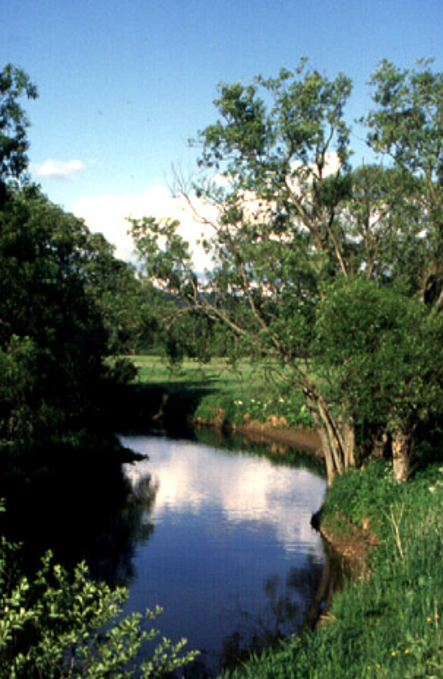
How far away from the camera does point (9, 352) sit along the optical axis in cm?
2514

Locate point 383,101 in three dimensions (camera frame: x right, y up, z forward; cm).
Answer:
(595, 873, 2679)

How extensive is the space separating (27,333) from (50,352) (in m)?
1.45

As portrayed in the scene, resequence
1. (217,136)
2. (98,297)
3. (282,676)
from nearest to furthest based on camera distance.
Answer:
1. (282,676)
2. (217,136)
3. (98,297)

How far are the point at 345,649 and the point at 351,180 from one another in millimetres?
19729

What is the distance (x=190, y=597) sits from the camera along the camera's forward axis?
1724cm

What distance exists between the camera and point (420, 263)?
2808 centimetres

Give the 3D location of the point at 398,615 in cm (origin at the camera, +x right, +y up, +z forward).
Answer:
(275, -429, 1130)

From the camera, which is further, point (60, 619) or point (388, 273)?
point (388, 273)

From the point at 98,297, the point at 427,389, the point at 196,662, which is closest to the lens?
the point at 196,662

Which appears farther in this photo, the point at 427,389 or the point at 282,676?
the point at 427,389

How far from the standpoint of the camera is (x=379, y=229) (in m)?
27.2

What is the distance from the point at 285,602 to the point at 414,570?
4848 millimetres

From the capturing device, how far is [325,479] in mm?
32243

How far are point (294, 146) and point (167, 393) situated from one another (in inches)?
1176

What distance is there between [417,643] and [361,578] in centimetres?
532

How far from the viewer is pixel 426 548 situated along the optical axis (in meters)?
14.0

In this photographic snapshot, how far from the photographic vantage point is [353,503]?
21.4 m

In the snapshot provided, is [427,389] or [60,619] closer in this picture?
[60,619]

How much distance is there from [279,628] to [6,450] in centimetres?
1268

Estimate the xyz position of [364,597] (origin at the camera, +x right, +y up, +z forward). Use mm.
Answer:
(2601, -4697, 13210)

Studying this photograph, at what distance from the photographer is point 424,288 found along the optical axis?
27390mm

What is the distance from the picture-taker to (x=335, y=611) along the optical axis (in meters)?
13.2
